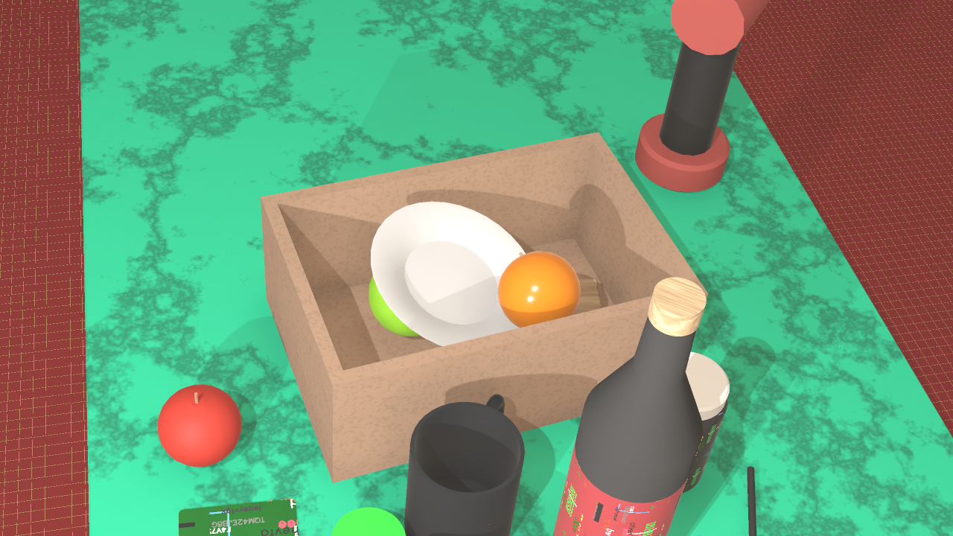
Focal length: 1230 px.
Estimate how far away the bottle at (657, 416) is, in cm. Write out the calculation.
Real size ≈ 7.4 cm
Edges: (586, 399), (702, 427)
Size in the image = √((702 - 586)² + (427 - 399)²) = 119 px
Depth = focal length × real size / size in the image = 1230 × 7.4 / 119 = 76.5 cm
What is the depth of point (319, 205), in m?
1.00
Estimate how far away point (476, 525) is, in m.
0.86
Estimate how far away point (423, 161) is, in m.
1.21
